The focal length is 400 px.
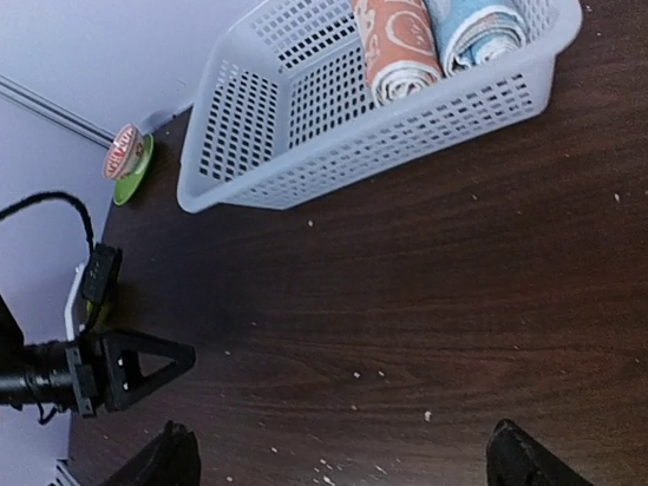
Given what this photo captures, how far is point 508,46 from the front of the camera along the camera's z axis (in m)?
0.26

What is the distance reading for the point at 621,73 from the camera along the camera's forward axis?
0.754ft

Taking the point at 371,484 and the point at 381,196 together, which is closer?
the point at 371,484

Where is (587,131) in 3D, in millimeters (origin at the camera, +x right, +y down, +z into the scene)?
(192, -81, 240)

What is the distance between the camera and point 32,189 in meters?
0.69

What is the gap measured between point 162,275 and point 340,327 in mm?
319

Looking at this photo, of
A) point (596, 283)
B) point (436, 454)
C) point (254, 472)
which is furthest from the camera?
point (254, 472)

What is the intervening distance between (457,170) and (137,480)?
29.5 cm

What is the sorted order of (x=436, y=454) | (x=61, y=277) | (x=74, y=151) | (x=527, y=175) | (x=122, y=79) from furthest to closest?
(x=74, y=151), (x=61, y=277), (x=122, y=79), (x=527, y=175), (x=436, y=454)

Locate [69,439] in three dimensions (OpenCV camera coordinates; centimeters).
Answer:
(-50.2, 38.7, 61.2)

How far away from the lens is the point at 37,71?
1.998 feet

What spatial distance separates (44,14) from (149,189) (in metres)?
0.37

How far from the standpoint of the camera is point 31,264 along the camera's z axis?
0.67m

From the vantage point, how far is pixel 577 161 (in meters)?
0.24

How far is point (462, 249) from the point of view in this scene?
0.28 meters

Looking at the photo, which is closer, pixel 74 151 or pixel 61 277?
pixel 61 277

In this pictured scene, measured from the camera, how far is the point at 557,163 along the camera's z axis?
0.818 feet

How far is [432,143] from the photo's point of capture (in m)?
0.30

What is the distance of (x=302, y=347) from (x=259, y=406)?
0.246 feet

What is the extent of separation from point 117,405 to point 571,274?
354 millimetres

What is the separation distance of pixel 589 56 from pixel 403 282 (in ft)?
0.80

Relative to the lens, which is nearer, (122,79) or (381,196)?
(381,196)

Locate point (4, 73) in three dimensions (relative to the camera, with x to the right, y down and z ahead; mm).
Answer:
(-677, -350, 602)
